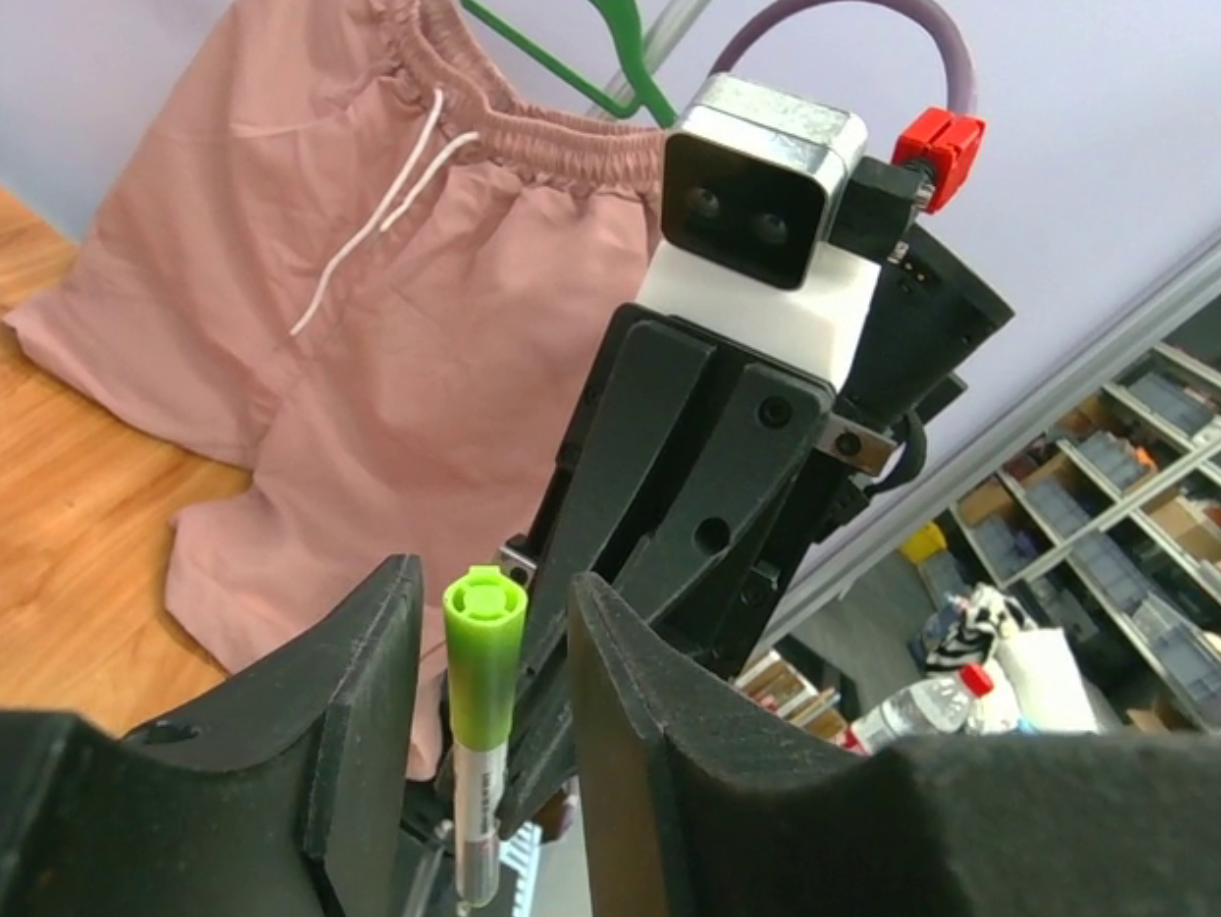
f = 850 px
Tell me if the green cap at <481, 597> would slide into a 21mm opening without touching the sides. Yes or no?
yes
